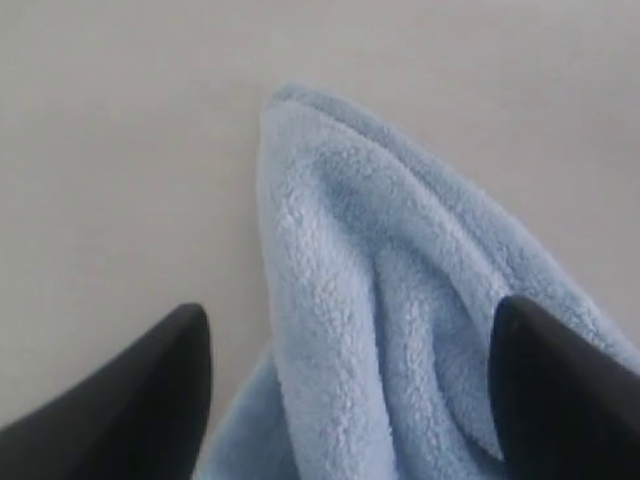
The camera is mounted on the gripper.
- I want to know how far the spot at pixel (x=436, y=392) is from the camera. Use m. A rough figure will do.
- Roughly 0.22 meters.
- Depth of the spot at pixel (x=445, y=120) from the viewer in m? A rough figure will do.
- It's 0.29 meters away.
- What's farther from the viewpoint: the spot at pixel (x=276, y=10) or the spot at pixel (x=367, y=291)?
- I'd go with the spot at pixel (x=276, y=10).
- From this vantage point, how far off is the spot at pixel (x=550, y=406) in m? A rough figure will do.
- The spot at pixel (x=550, y=406) sits about 0.09 meters away.
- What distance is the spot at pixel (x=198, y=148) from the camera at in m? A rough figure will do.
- 0.28 meters, roughly.
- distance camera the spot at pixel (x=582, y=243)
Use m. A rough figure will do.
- I'd estimate 0.26 meters.
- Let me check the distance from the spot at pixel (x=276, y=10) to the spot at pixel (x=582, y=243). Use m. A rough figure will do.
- Around 0.18 meters.
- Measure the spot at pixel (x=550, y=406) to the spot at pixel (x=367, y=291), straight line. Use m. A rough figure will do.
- That's roughly 0.14 meters.
